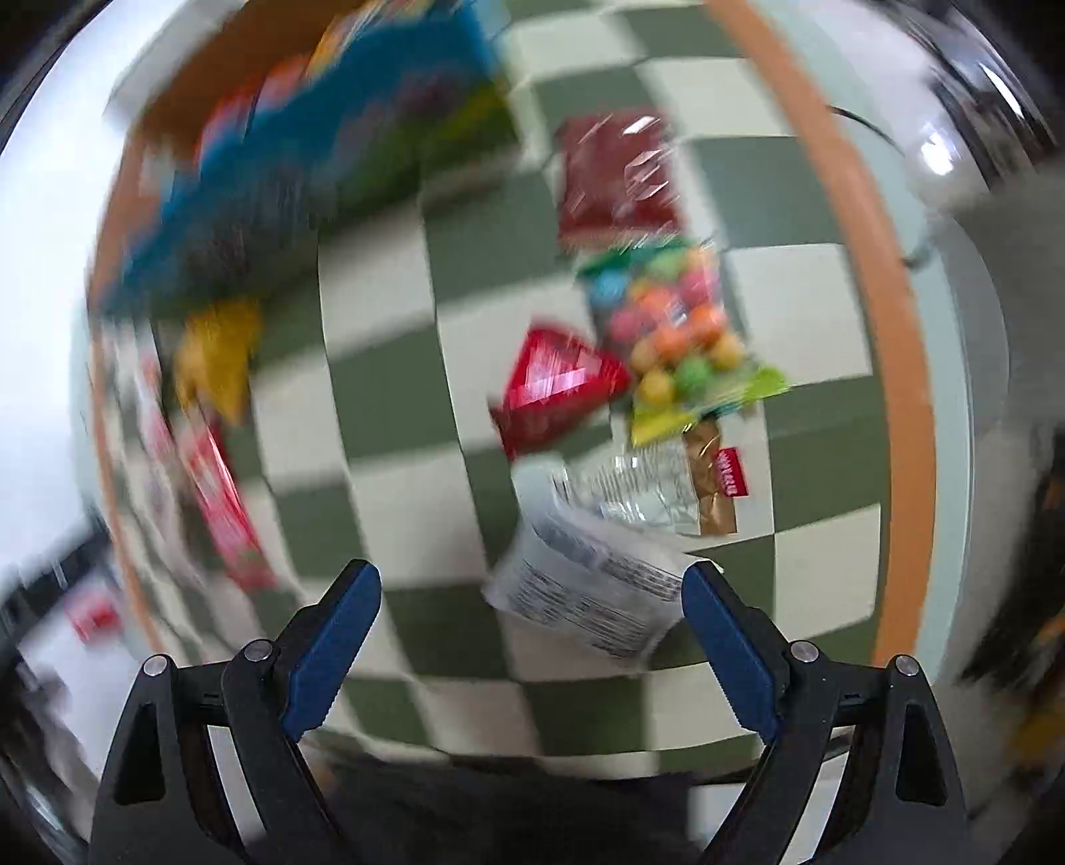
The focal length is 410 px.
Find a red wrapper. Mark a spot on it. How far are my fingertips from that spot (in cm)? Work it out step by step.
Where the fingertips would meet: pixel (531, 565), depth ≈ 12.9 cm
Red wrapper: pixel (560, 380), depth ≈ 18.9 cm
Forward = object depth − fingertip depth = 18.9 − 12.9 = 6.0 cm
Right of the fingertips ≈ 1.4 cm
Down from the fingertips ≈ -7.0 cm
Straight-line distance = √(forward² + right² + down²) = √(6.0² + 1.4² + (-7.0)²) = 9.3 cm
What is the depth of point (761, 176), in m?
0.17
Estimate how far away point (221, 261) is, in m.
0.21
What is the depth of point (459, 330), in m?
0.21
